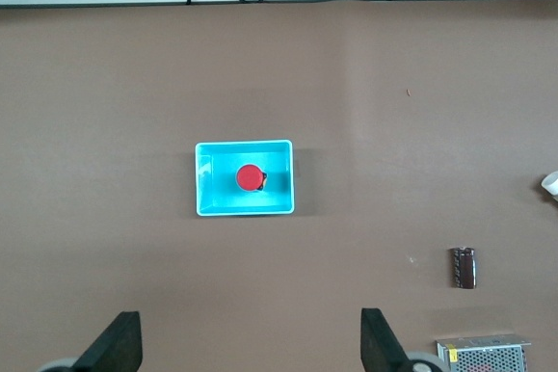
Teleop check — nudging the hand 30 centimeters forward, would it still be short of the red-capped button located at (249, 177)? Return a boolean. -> true
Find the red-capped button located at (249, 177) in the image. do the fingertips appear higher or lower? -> The fingertips are lower in the image.
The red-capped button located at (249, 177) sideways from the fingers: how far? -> Roughly 3.0 centimeters to the left for the red-capped button located at (249, 177).
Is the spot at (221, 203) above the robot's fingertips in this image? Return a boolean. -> True.
